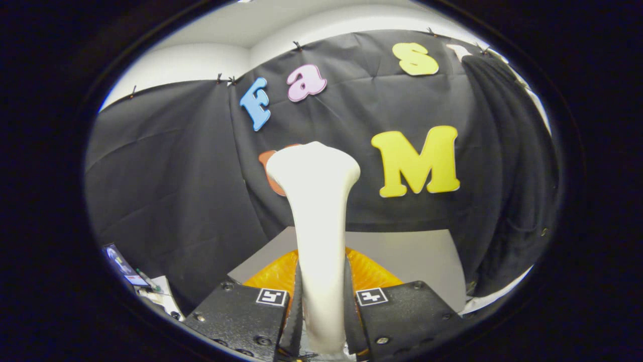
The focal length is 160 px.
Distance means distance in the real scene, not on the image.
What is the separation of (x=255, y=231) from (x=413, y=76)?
4.381ft

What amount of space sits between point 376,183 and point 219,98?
3.639ft

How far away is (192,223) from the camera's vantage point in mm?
619

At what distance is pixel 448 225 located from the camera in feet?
1.833

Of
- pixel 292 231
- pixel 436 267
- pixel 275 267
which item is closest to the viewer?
pixel 275 267

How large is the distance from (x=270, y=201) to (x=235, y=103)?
78.2cm

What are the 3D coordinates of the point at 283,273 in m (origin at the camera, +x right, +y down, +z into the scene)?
(-0.029, 0.069, 0.090)

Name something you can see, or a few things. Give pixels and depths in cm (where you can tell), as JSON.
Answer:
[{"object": "upright white garment steamer", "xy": [317, 211]}, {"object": "orange clothes", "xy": [274, 274], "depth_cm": 8.7}]

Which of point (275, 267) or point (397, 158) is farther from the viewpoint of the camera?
point (397, 158)

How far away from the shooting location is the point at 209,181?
0.740m

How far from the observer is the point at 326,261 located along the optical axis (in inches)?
3.83

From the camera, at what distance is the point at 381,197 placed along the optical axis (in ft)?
2.197

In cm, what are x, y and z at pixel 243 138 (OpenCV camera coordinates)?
(-50.0, -31.3, 85.0)

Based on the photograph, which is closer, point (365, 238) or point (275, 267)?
point (275, 267)

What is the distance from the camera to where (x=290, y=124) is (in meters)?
0.728

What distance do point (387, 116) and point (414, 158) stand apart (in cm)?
21.9

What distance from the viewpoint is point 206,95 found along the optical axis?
639 mm

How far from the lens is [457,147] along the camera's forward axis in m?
0.459
